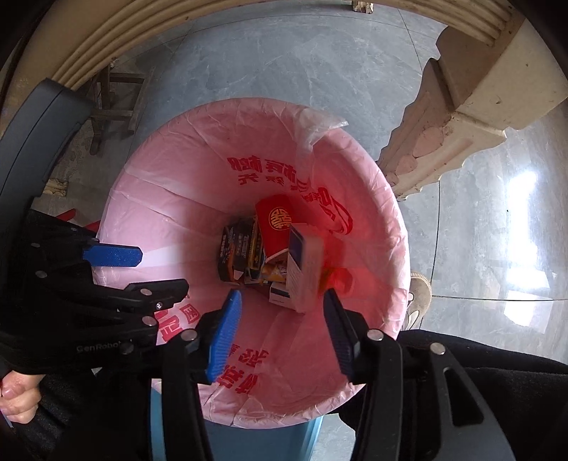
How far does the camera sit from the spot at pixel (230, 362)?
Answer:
206 mm
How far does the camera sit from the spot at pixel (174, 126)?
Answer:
141 mm
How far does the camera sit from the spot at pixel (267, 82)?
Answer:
419 mm
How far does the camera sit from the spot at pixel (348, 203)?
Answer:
162 mm
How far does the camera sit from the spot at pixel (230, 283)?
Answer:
336 mm
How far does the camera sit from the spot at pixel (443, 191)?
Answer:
345 mm
